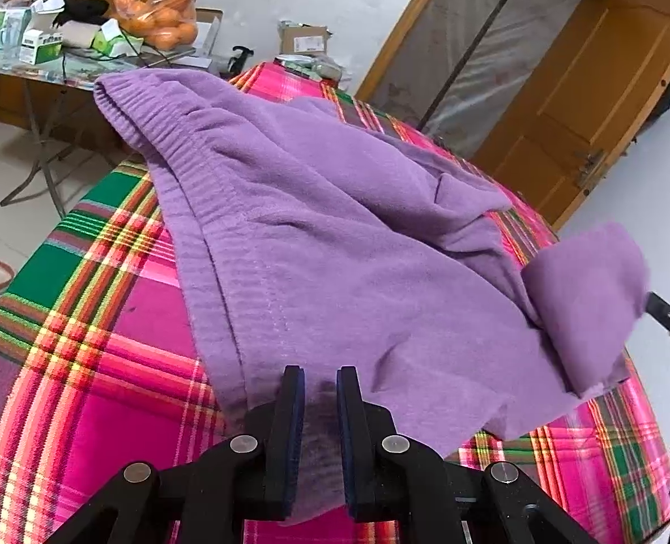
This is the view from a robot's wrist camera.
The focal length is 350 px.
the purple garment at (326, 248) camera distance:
19.5 centimeters
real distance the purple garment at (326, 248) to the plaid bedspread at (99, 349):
12.8 centimeters
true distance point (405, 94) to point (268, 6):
90.6 centimeters
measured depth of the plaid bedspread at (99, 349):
11.5 centimeters
